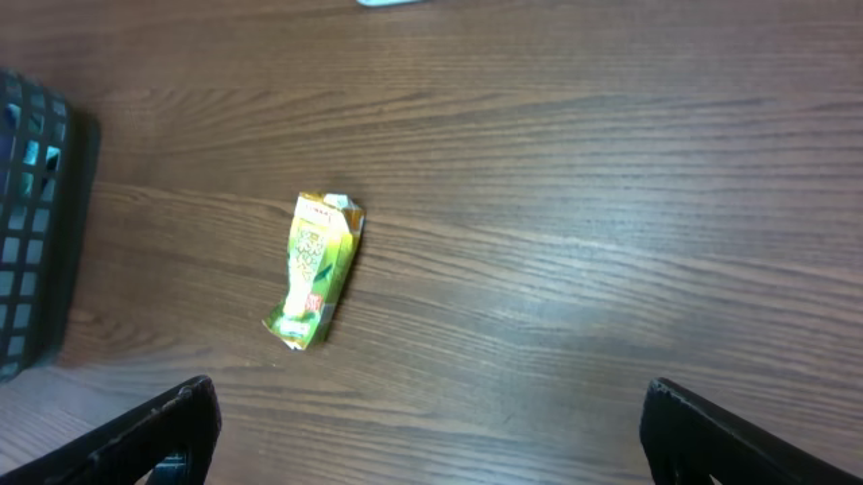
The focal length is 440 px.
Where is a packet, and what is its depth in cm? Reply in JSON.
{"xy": [313, 270], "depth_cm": 37.8}
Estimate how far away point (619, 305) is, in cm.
33.1
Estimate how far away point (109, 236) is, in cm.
53.6
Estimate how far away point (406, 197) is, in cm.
40.4
